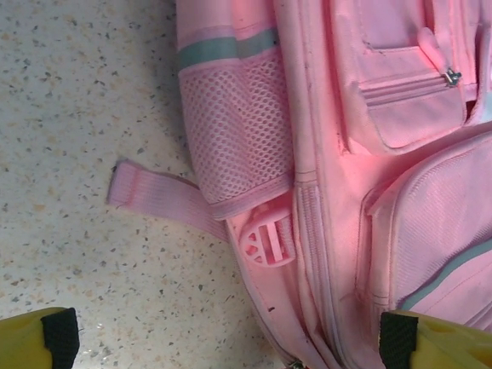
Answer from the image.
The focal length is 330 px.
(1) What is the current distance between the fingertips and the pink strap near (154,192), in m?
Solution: It's 0.120 metres.
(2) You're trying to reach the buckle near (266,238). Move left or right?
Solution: From what I can see, right.
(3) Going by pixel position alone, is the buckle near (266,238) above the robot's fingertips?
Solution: Yes.
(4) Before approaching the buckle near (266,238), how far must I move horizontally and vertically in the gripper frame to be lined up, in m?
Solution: Move the gripper 0.022 metres right and 0.029 metres down.
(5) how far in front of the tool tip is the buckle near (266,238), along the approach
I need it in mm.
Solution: That'd be 91 millimetres.
